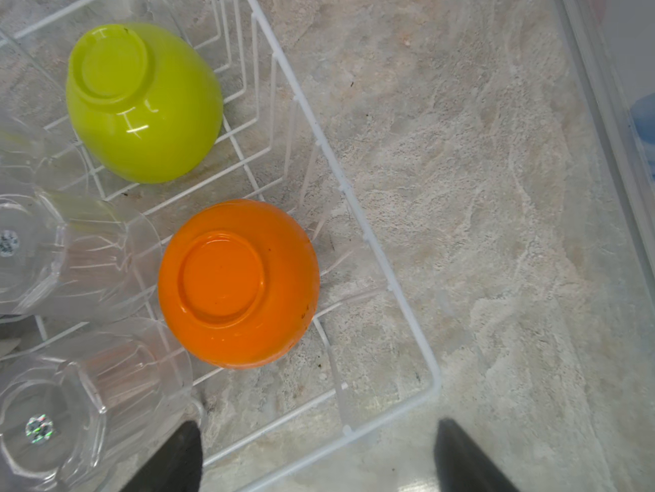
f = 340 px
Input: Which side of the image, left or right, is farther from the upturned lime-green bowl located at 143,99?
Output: Right
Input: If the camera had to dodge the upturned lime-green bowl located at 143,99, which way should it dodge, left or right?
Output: Right
